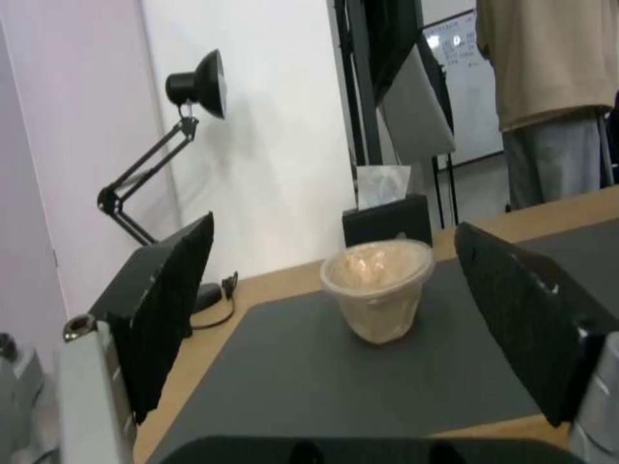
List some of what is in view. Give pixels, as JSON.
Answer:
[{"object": "bowl", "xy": [376, 286]}]

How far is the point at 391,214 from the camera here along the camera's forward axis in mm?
719

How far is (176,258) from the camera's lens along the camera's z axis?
0.337ft

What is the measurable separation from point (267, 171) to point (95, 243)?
23.22 inches

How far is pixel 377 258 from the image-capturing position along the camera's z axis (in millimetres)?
506

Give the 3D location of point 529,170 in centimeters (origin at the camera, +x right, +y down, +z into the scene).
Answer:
(93.9, -19.5, 131.9)

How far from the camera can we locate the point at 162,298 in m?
0.095

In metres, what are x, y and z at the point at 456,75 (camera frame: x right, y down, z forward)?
(1.271, -1.007, 2.668)

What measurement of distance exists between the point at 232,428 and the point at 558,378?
0.983ft

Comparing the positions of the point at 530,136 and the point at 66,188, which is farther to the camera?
the point at 530,136

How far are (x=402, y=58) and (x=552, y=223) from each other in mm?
512

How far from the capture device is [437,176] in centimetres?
272.1

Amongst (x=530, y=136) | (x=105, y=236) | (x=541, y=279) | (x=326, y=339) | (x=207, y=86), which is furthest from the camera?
(x=530, y=136)

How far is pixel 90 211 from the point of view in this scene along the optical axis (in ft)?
3.219

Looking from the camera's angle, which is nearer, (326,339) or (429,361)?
(429,361)

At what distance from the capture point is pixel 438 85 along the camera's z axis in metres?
1.849

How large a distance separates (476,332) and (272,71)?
751 millimetres

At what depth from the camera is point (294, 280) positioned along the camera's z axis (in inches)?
30.71
